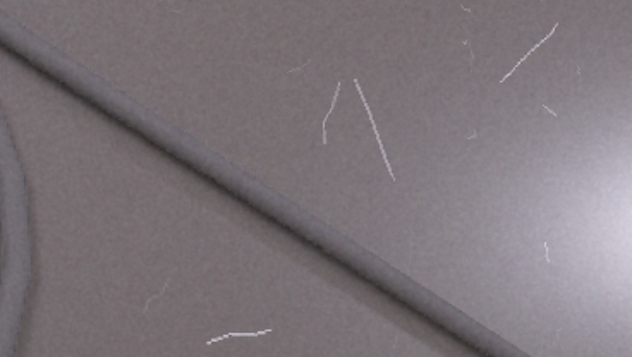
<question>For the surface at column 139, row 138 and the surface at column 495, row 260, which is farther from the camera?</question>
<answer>the surface at column 495, row 260</answer>
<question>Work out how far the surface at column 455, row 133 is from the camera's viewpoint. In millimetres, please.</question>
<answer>191mm</answer>
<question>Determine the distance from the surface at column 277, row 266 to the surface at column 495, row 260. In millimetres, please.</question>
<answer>54mm</answer>
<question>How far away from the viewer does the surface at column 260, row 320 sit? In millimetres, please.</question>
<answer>157mm</answer>
